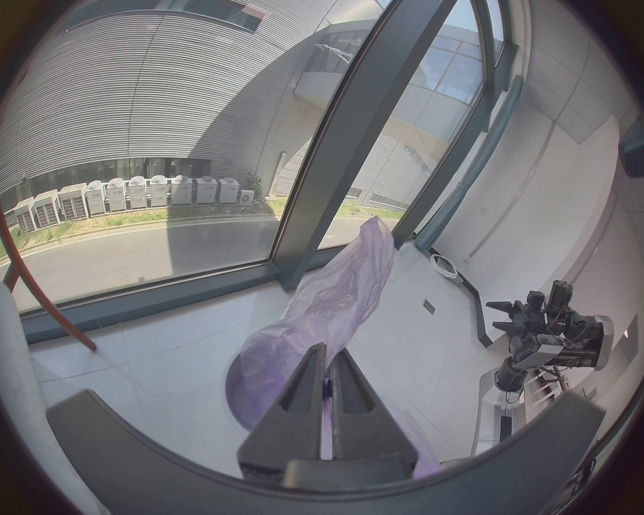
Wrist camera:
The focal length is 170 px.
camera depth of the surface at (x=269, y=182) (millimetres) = 526
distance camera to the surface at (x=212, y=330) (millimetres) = 488
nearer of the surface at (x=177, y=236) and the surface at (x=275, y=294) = surface at (x=177, y=236)
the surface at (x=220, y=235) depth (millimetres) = 535
